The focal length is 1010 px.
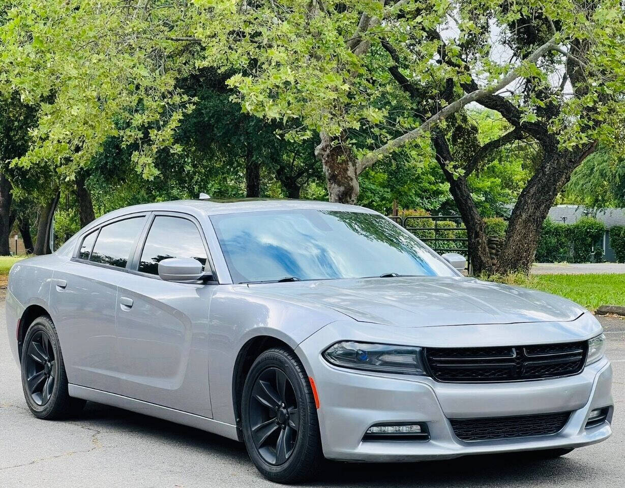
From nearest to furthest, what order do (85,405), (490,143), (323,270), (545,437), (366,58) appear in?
(545,437) → (323,270) → (85,405) → (366,58) → (490,143)

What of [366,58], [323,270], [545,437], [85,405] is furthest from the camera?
[366,58]

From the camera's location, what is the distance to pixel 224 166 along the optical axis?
1371 inches

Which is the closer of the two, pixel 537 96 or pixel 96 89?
pixel 96 89

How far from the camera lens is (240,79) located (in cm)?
1536

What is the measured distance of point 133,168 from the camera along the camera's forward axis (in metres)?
31.0

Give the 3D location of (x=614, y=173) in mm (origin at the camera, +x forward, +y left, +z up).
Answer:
(48281, -14364, 3379)

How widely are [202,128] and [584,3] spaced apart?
13012 millimetres

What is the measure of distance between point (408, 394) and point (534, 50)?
20128 millimetres

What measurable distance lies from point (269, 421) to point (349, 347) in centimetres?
77

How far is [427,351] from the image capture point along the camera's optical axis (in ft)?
16.6

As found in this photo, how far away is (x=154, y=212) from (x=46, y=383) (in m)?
1.72

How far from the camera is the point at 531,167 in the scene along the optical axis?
31.8 meters

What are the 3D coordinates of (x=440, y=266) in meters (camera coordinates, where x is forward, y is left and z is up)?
(6.98, -0.88, -0.16)

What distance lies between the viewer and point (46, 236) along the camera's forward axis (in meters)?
50.5

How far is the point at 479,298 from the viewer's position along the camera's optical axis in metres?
5.74

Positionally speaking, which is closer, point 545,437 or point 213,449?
point 545,437

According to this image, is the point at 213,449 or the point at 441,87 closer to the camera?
the point at 213,449

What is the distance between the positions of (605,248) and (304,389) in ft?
186

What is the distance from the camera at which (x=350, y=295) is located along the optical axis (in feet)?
18.7

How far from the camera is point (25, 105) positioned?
28797mm

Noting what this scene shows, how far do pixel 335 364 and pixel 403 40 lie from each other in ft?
45.1

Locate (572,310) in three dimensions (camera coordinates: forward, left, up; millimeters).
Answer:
(5816, -1494, -381)
